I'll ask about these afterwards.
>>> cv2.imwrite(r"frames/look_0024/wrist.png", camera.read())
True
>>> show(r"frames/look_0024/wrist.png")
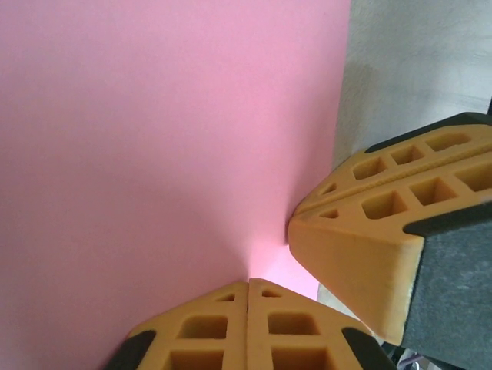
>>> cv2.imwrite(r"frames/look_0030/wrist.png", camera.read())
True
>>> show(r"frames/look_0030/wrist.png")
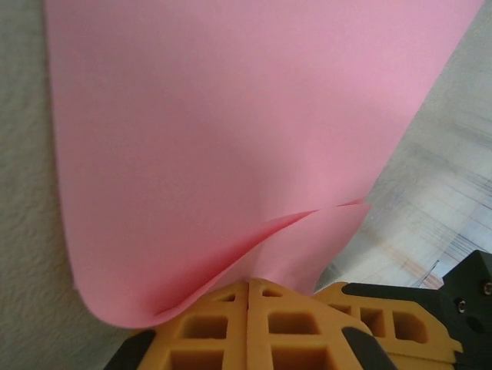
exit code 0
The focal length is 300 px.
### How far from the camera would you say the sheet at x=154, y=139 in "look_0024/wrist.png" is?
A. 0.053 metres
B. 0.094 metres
A.

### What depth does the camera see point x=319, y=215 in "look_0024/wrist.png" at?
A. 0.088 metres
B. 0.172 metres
A.

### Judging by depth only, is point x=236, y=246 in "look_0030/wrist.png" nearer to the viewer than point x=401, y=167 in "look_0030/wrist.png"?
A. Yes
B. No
A.

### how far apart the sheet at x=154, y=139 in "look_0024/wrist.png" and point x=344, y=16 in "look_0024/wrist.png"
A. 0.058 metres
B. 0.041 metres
A.

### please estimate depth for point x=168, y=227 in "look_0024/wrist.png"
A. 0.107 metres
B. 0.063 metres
B.

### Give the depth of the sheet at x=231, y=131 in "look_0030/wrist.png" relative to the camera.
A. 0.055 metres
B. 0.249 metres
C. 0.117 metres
A.

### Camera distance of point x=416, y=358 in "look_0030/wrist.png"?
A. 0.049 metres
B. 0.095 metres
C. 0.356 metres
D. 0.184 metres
B.

